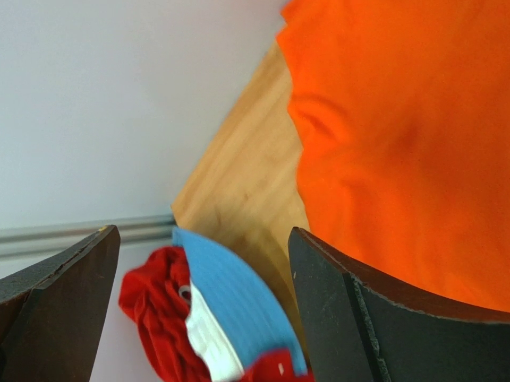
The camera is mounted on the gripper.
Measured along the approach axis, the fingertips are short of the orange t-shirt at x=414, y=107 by 10.9cm.
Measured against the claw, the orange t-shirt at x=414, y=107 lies right.
